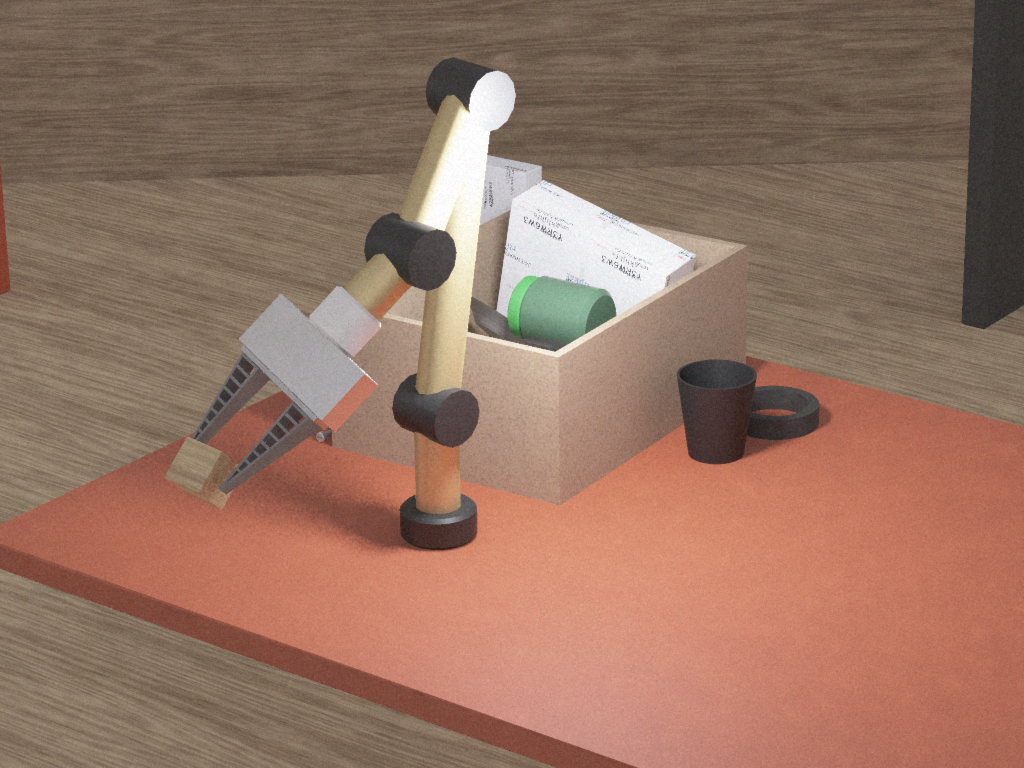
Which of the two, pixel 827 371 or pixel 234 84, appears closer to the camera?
pixel 827 371

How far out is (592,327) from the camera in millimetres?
3418

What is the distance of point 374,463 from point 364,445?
0.028 m

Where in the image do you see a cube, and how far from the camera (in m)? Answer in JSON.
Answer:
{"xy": [201, 472], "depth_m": 3.033}

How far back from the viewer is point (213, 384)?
5391 millimetres

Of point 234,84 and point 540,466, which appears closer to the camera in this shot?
point 540,466

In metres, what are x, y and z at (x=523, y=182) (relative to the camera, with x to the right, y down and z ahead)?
(0.014, -0.243, 3.811)

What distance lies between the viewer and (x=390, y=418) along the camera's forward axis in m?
3.458

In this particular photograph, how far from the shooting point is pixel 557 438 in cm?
333.7

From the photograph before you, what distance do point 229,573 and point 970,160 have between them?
256.4cm

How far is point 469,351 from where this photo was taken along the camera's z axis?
336.5cm

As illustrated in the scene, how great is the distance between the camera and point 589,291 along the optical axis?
3.419 metres

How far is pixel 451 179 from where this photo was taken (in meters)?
3.086

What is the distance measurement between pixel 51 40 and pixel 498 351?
314.8 centimetres

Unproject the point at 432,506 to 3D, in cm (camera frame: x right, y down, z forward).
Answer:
(-8.2, 12.6, 326.5)

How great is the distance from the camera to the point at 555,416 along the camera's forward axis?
3329 millimetres

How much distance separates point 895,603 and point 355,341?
0.598m
